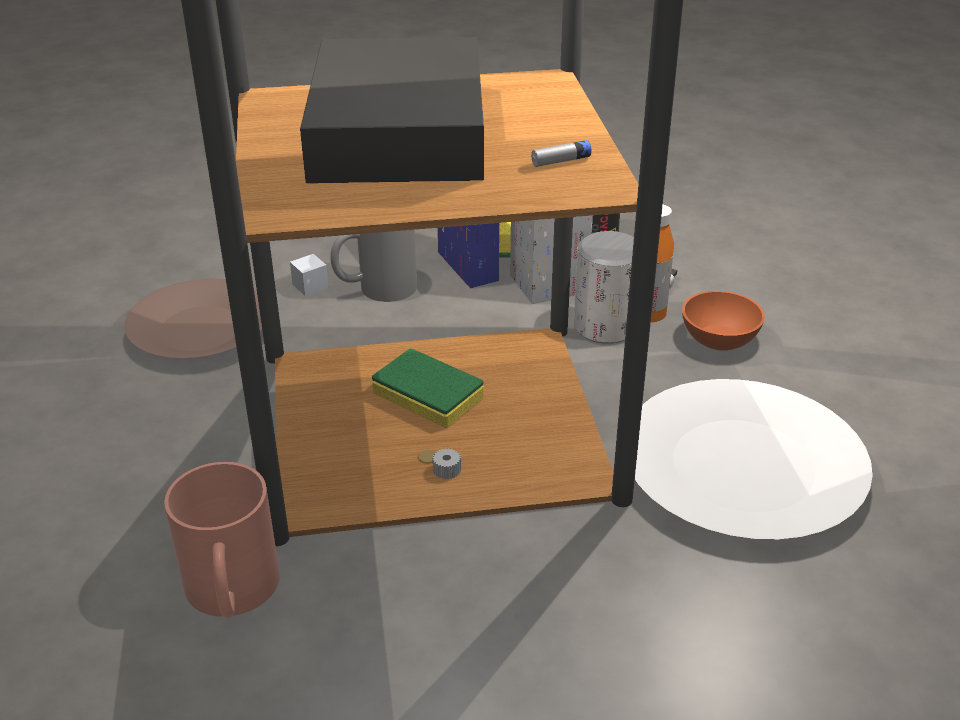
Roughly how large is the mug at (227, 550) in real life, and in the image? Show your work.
True size: about 13.1 cm
Endpoints: (208, 464), (242, 613)
Size in the image = sqrt((242 - 208)^2 + (613 - 464)^2) = 153 px
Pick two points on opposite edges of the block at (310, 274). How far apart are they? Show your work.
True size: about 4.5 cm
Endpoints: (292, 280), (326, 269)
Size in the image = sqrt((326 - 292)^2 + (280 - 269)^2) = 36 px
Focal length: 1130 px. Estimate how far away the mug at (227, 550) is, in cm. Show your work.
Distance from the camera = focal length * true size / size in the image = 1130 * 13.1 / 153 = 96.8 cm
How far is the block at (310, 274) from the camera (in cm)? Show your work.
Distance from the camera = focal length * true size / size in the image = 1130 * 4.5 / 36 = 141.2 cm
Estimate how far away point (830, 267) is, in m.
1.427
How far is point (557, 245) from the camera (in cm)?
123.5
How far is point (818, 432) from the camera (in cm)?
114.4
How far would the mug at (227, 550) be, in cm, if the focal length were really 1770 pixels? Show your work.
Distance from the camera = focal length * true size / size in the image = 1770 * 13.1 / 153 = 151.5 cm
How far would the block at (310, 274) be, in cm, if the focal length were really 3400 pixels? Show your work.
Distance from the camera = focal length * true size / size in the image = 3400 * 4.5 / 36 = 425.0 cm
